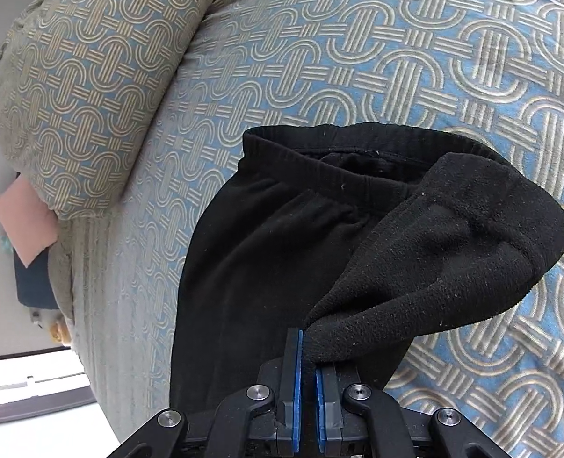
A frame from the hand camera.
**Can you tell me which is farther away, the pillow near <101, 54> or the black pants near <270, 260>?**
The pillow

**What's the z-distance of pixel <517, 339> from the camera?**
About 12.6 centimetres

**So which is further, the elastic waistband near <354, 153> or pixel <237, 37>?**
Pixel <237, 37>

